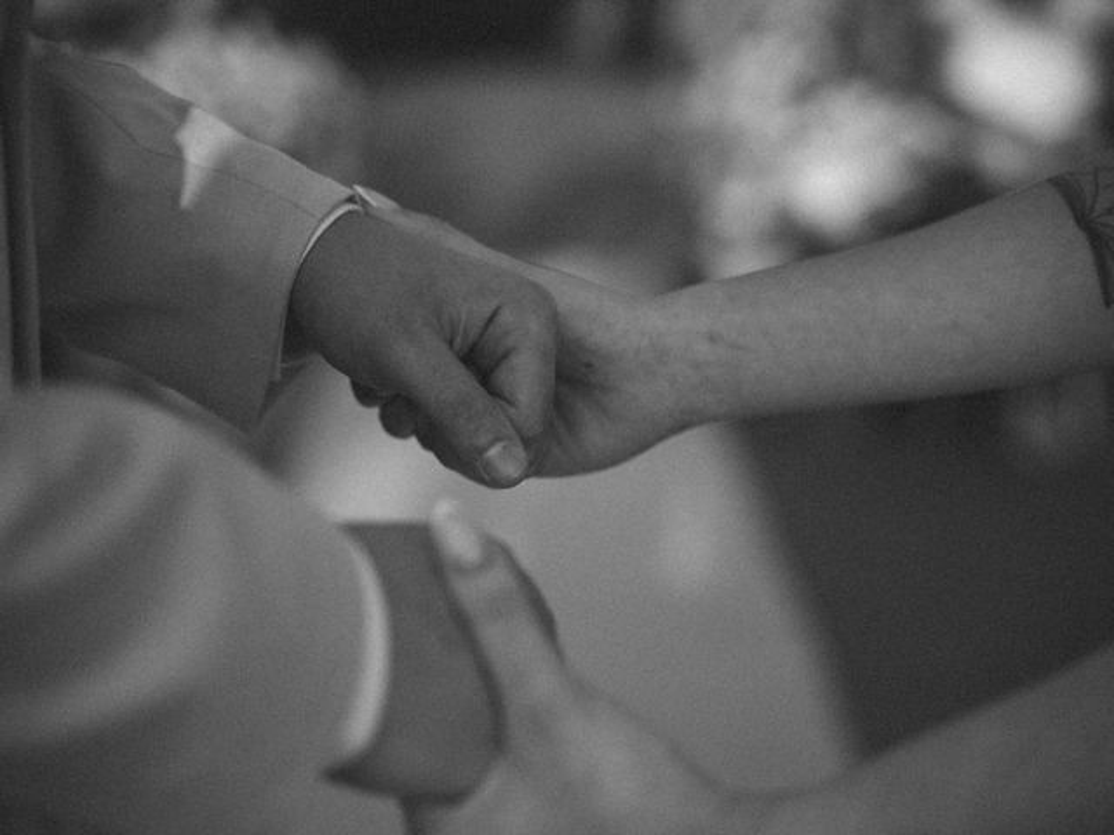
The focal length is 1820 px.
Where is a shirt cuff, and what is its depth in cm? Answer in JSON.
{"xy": [369, 663], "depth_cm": 73.3}
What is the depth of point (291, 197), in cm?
95.2
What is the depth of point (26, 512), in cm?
67.0
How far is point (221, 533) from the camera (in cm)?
68.9
